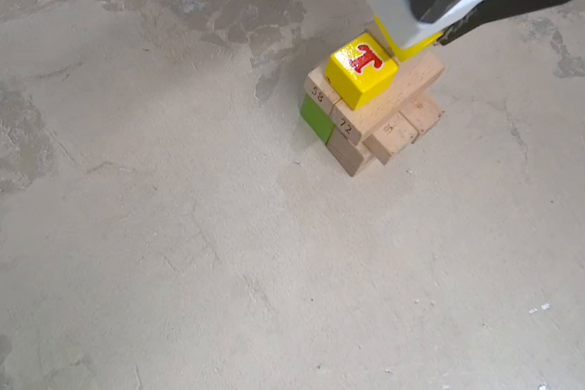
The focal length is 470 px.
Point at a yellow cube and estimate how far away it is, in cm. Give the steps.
Location: (361, 67)
Endpoints: (336, 90), (385, 51)
Size in the image = √((385 − 336)² + (90 − 51)²) = 63 px
True size ≈ 3.5 cm
Distance = focal length × true size ÷ size in the image = 470 × 3.5 ÷ 63 = 26.1 cm
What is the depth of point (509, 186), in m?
0.335
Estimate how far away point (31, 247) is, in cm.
29.9
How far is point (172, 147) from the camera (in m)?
0.329
